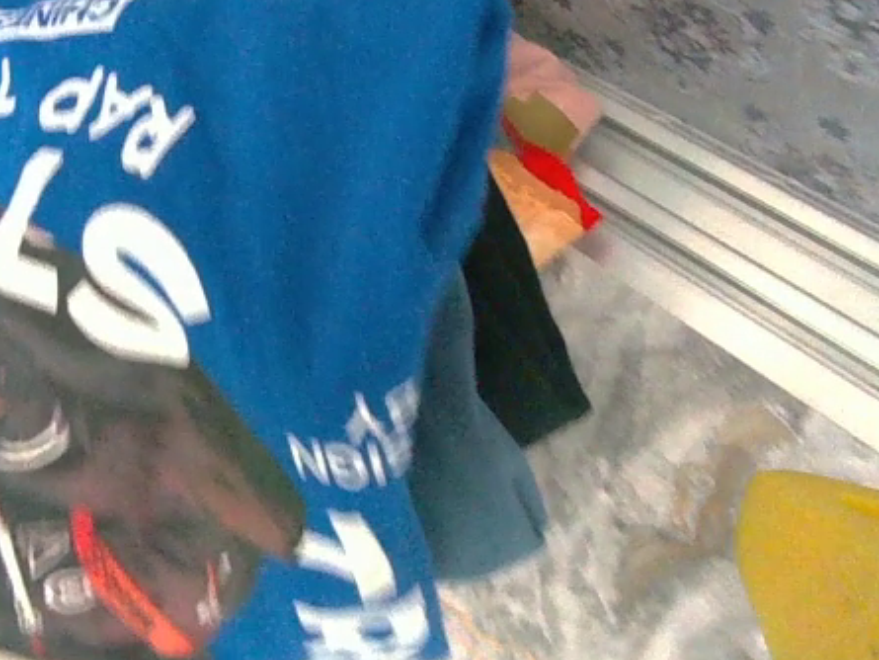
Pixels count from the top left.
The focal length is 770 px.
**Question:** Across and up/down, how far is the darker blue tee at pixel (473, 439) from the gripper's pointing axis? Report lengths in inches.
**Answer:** 1.3 right, 2.9 down

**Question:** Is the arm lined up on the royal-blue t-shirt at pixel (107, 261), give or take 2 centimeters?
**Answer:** no

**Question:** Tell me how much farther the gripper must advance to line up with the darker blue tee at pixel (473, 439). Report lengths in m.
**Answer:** 0.098

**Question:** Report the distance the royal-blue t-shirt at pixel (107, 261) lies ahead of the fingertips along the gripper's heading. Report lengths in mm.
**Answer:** 60

